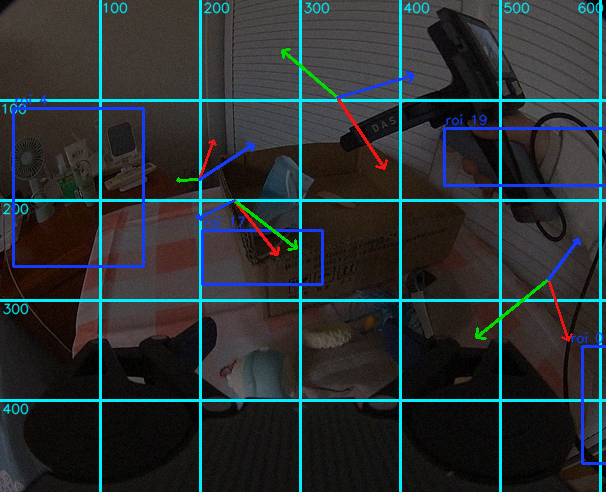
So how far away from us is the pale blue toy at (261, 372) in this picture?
18.6 cm
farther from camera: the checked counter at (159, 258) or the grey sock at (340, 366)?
the checked counter
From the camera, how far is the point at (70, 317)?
45.3 cm
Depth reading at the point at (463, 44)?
13.1 cm
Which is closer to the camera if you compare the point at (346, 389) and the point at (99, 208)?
the point at (346, 389)
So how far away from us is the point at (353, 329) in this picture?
25.1 cm
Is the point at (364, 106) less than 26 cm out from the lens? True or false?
false
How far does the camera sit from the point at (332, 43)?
51.4 cm
